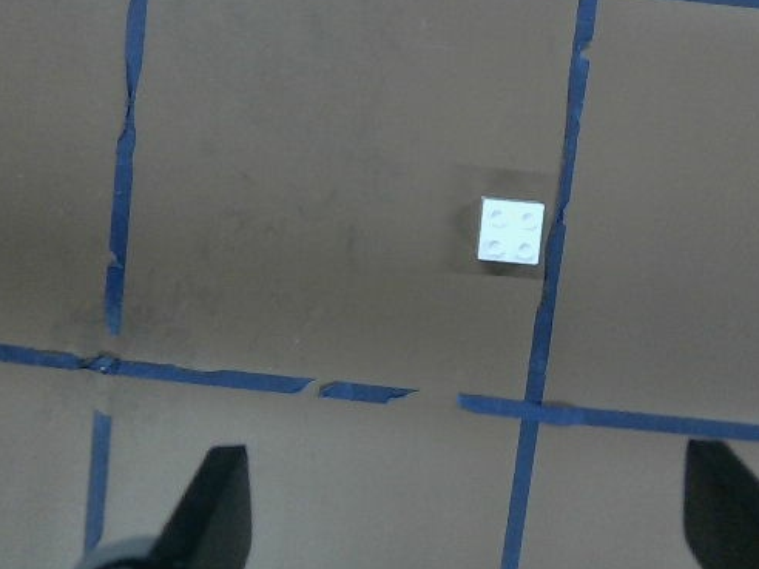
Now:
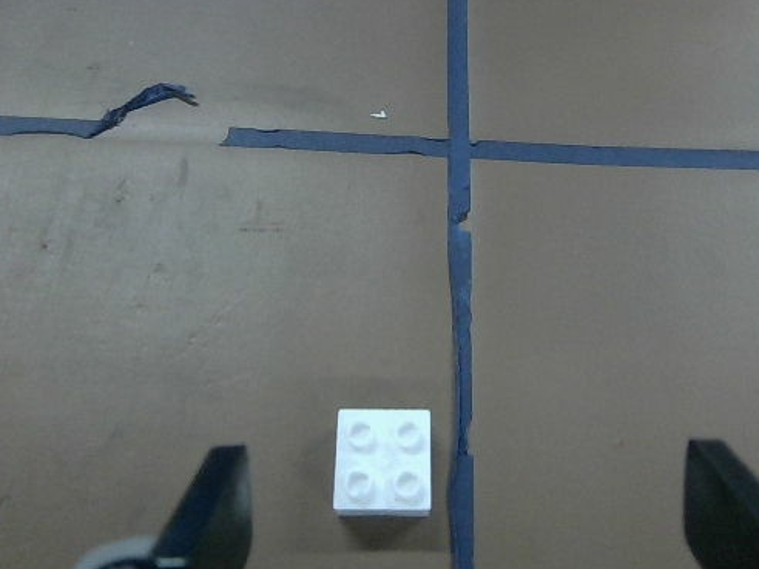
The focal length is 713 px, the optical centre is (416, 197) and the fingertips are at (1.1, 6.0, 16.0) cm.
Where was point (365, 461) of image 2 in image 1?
[499, 233]
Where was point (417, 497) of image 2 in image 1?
[530, 258]
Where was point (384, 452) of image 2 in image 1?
[512, 229]
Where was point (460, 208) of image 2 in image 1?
[584, 38]
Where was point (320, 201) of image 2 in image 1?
[473, 23]
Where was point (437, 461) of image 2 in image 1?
[543, 233]
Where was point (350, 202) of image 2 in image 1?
[497, 25]
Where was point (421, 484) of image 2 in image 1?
[533, 251]
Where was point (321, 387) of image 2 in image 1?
[469, 172]
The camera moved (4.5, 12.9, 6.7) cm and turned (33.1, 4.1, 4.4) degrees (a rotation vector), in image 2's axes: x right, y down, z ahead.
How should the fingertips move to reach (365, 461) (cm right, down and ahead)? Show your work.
Match in image 1: (499, 233)
Lens distortion: small
Without the rotation = (499, 233) rotated by (-33.1, -4.1, -4.4) degrees = (481, 706)
Disparity in y = 706 - 461 = 245 px
Pixels from centre = 706 - 197 = 509 px
Depth = (focal length * move down - pixels from centre * move ahead) / disparity = (713 * 12.9 - 509 * 6.7) / 245 = (9197.7 - 3410.3) / 245 = 5787.4 / 245 = 23.6 cm
Right of the camera = (x - centre x) * depth / focal length = (365 - 416) * 23.6 / 713 = -1.7 cm
Down from the camera = (y - centre y) * depth / focal length = (461 - 197) * 23.6 / 713 = 8.7 cm
From the fingertips = (right, down, depth) - fingertips = (-1.7, 8.7, 23.6) - (1.1, 6.0, 16.0) = (-2.8, 2.7, 7.6) cm
Would closing now pinch that exact spot? no
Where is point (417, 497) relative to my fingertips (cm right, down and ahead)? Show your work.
Match in image 1: (530, 258)
Lens distortion: small
Without the rotation = (530, 258) rotated by (-33.1, -4.1, -4.4) degrees = (523, 739)
Disparity in y = 739 - 497 = 242 px
Pixels from centre = 739 - 197 = 542 px
Depth = (focal length * move down - pixels from centre * move ahead) / disparity = (713 * 12.9 - 542 * 6.7) / 242 = (9197.7 - 3631.4) / 242 = 5566.3 / 242 = 23.0 cm
Right of the camera = (x - centre x) * depth / focal length = (417 - 416) * 23.0 / 713 = 0.0 cm
Down from the camera = (y - centre y) * depth / focal length = (497 - 197) * 23.0 / 713 = 9.7 cm
From the fingertips = (right, down, depth) - fingertips = (0.0, 9.7, 23.0) - (1.1, 6.0, 16.0) = (-1.1, 3.7, 7.0) cm
Would closing now pinch that exact spot? no
